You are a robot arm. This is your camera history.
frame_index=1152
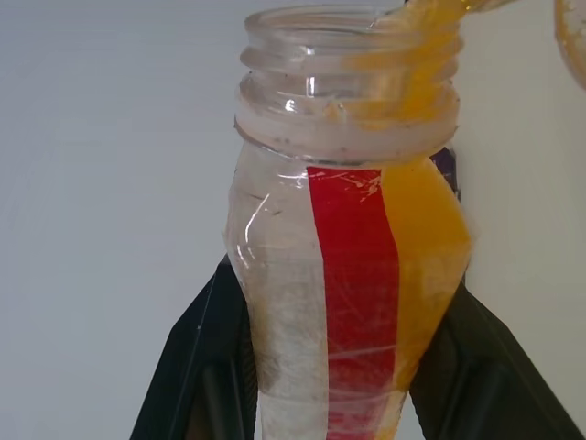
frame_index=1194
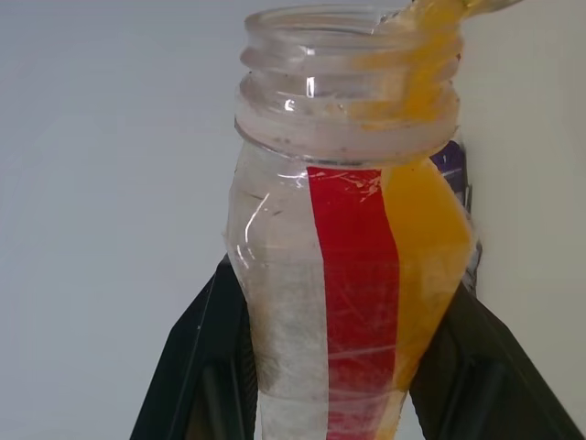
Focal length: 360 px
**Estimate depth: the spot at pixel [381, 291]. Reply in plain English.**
The depth is 60 mm.

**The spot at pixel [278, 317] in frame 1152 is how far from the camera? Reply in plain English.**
Approximately 65 mm.

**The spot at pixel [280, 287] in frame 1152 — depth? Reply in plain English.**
Estimated at 63 mm.

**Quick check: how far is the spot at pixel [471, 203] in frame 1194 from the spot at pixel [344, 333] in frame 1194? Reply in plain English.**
The distance is about 488 mm.

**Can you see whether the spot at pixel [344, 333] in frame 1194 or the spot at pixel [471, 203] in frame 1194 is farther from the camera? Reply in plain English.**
The spot at pixel [471, 203] in frame 1194 is deeper.

